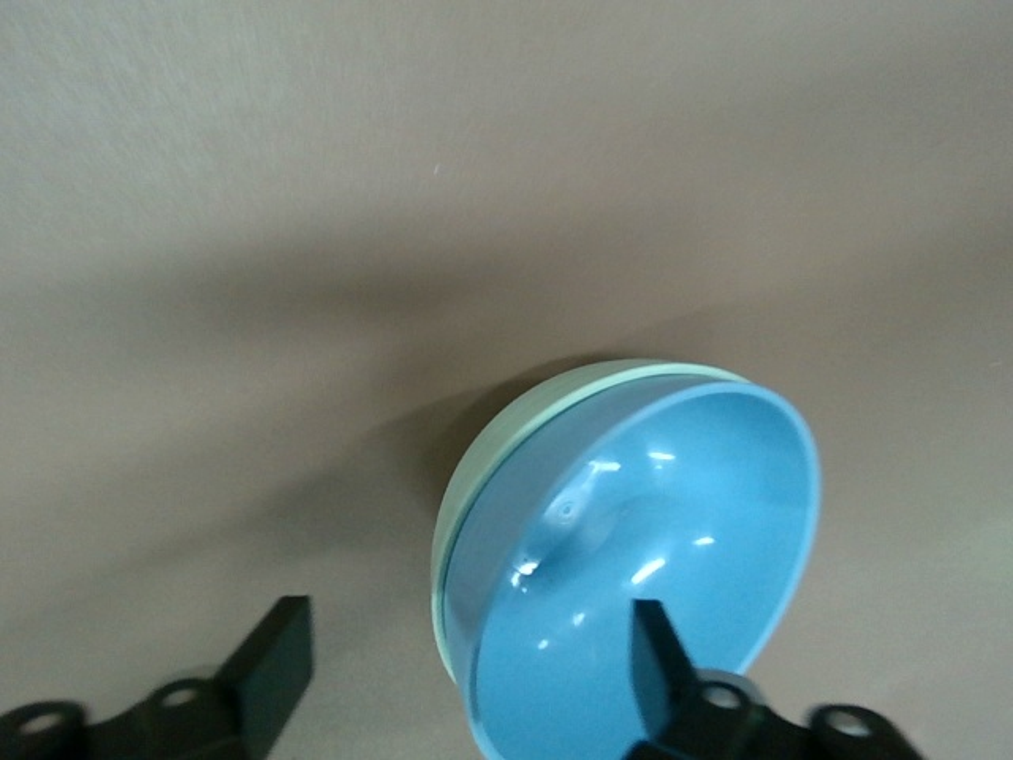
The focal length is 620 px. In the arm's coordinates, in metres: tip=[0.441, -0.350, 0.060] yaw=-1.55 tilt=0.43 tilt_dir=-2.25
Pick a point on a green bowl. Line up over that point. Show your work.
Green bowl: at (470, 472)
Where the gripper would land: (472, 618)
Gap right in the image ~ 0.011 m
Gap up in the image ~ 0.021 m
Image right, in the arm's axes = (cos(yaw), sin(yaw)) = (cos(-1.55), sin(-1.55)) = (0.021, -1.000)
Image up, in the arm's axes = (-sin(yaw), cos(yaw)) = (1.000, 0.021)
Move = gap right * image right + gap up * image up = 0.011 * (0.021, -1.000) + 0.021 * (1.000, 0.021) = (0.021, -0.011) m
Target = tip + move = (0.441, -0.350) + (0.021, -0.011) = (0.462, -0.361) m
Length of the move = sqrt(0.021**2 + (-0.011)**2) = 0.024 m
Lined up already (within 0.02 m)? 0.024 >= 0.02, so no
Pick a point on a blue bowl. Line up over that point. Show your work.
Blue bowl: at (665, 553)
Where the gripper would land: (472, 618)
Gap right in the image ~ 0.086 m
Gap up in the image ~ -0.029 m (measured parallel to the ground, though from here the point appears above the landing spot)
Image right, in the arm's axes = (cos(yaw), sin(yaw)) = (cos(-1.55), sin(-1.55)) = (0.021, -1.000)
Image up, in the arm's axes = (-sin(yaw), cos(yaw)) = (1.000, 0.021)
Move = gap right * image right + gap up * image up = 0.086 * (0.021, -1.000) + (-0.029) * (1.000, 0.021) = (-0.027, -0.087) m
Target = tip + move = (0.441, -0.350) + (-0.027, -0.087) = (0.414, -0.437) m
Length of the move = sqrt((-0.027)**2 + (-0.087)**2) = 0.091 m
Lined up already (within 0.02 m)? 0.091 >= 0.02, so no
